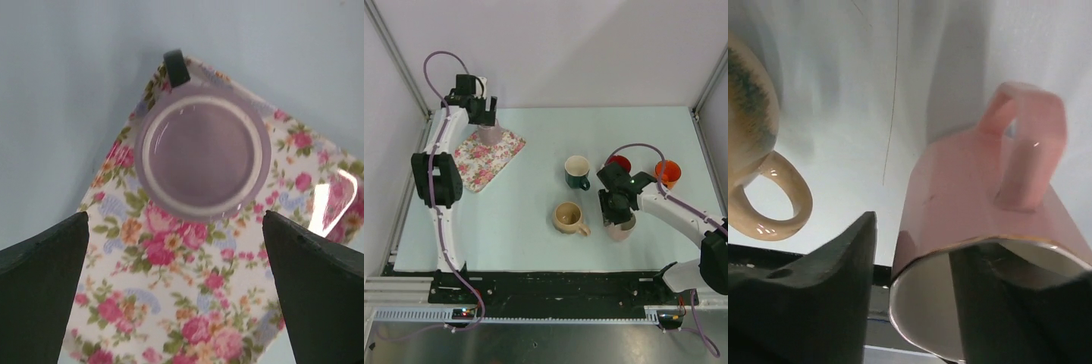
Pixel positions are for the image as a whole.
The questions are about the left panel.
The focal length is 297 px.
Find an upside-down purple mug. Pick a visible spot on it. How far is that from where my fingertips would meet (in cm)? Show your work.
Where the fingertips would meet: pixel (175, 219), depth ≈ 14.9 cm
Upside-down purple mug: pixel (203, 155), depth ≈ 17.3 cm
Forward = object depth - fingertip depth = 17.3 - 14.9 = 2.4 cm
Right of the fingertips ≈ 1.6 cm
Down from the fingertips ≈ -3.4 cm
Total distance = √(forward² + right² + down²) = √(2.4² + 1.6² + (-3.4)²) = 4.5 cm
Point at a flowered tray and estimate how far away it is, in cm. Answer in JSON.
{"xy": [184, 319], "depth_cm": 28.6}
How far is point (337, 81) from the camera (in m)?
0.24
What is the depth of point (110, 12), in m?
0.25
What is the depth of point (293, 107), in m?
0.25
